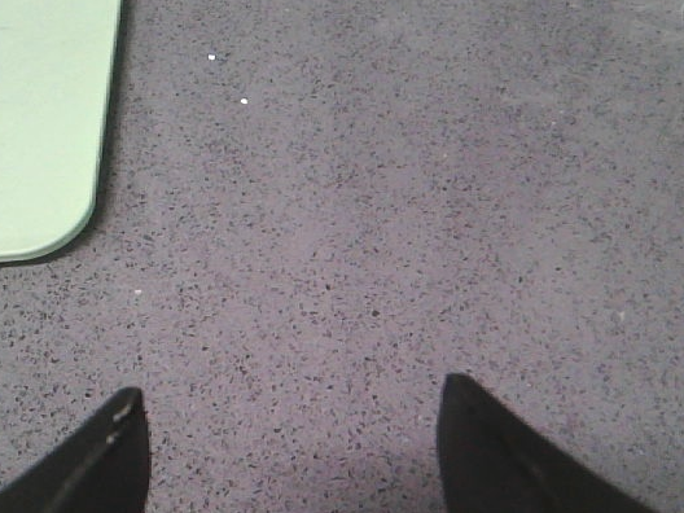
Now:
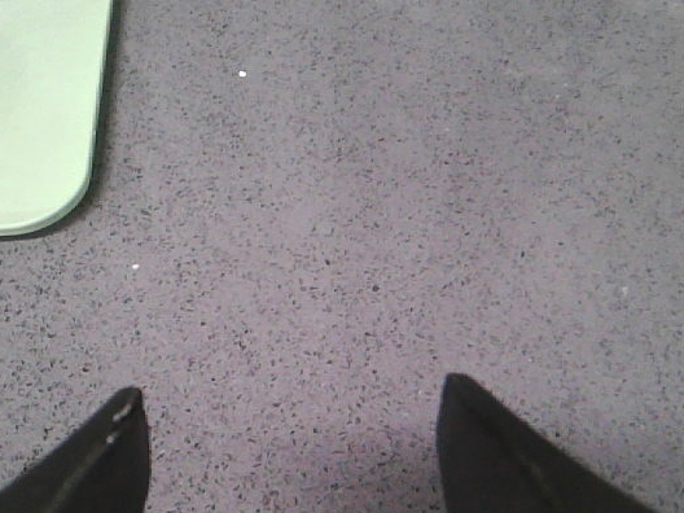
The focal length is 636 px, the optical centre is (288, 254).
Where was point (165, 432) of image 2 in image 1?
[166, 457]
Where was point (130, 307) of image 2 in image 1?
[132, 332]
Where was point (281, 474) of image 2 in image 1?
[282, 500]
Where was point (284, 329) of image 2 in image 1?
[285, 354]
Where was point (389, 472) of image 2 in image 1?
[389, 498]
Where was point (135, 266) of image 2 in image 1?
[138, 291]
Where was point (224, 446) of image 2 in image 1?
[225, 472]
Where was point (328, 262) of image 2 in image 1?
[328, 287]
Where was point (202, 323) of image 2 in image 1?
[204, 348]
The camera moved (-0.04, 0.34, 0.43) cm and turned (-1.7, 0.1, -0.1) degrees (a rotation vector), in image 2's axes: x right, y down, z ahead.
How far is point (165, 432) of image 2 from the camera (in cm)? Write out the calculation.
Same point in image 1: (166, 457)
Lens distortion: small
With the camera's turn undone = (166, 457) rotated by (1.7, -0.1, 0.1) degrees = (166, 436)
Shift in y = 436 - 432 = 4 px, too small to triangulate
Estimated depth ~ 27.1 cm
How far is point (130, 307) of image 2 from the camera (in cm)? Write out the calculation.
Same point in image 1: (132, 332)
Lens distortion: small
With the camera's turn undone = (132, 332) rotated by (1.7, -0.1, 0.1) degrees = (131, 313)
Shift in y = 313 - 307 = 6 px, too small to triangulate
Estimated depth ~ 30.4 cm
